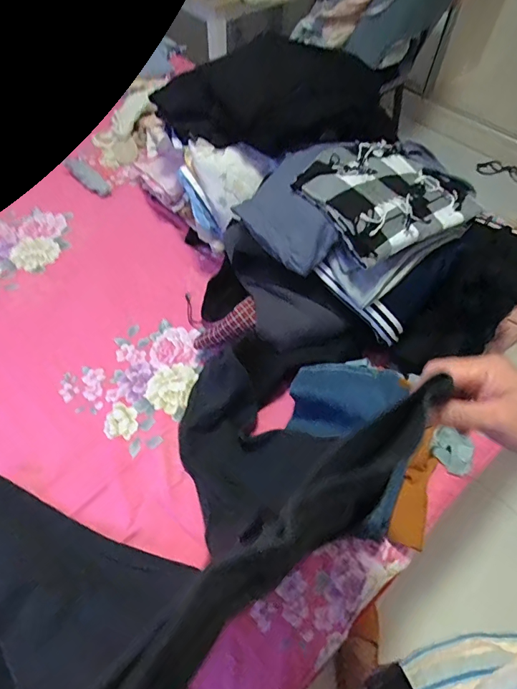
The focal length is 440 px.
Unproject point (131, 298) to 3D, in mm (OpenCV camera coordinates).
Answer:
(-313, -114, 1091)

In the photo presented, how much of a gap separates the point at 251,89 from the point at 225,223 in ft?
0.917

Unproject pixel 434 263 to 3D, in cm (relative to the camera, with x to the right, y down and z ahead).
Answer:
(35.7, -16.4, 90.0)

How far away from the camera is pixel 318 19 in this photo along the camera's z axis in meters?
1.673

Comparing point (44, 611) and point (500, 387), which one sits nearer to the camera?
point (500, 387)

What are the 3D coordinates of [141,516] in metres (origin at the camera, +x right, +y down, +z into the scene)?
(-0.203, 0.299, 0.768)

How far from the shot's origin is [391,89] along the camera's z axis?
204.0 centimetres

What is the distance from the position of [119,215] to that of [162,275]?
27.6 cm

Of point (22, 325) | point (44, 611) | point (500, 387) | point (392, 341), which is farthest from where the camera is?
point (22, 325)

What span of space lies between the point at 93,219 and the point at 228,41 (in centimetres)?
90.7

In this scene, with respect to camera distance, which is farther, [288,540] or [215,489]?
[215,489]

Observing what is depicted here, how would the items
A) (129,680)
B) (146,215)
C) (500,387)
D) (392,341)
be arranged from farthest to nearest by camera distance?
(146,215) → (392,341) → (500,387) → (129,680)

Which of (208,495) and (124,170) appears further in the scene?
(124,170)

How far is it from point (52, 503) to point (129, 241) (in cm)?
70.2

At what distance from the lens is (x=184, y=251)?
3.790ft

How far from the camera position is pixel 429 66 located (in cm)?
202.8

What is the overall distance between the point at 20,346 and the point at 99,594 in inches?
22.24

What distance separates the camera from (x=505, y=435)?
0.352 meters

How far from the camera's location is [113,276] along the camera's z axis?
3.715 ft

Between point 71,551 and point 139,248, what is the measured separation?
75.1 centimetres

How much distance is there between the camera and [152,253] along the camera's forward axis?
1.167 m

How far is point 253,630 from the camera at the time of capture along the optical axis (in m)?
0.670

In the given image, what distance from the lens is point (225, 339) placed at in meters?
0.893
